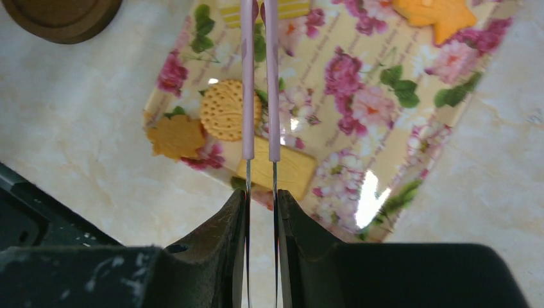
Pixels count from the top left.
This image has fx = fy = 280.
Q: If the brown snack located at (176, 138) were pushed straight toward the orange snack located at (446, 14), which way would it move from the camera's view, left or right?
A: right
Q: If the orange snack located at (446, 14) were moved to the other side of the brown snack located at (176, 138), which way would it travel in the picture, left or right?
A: left
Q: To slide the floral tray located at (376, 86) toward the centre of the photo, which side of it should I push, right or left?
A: right
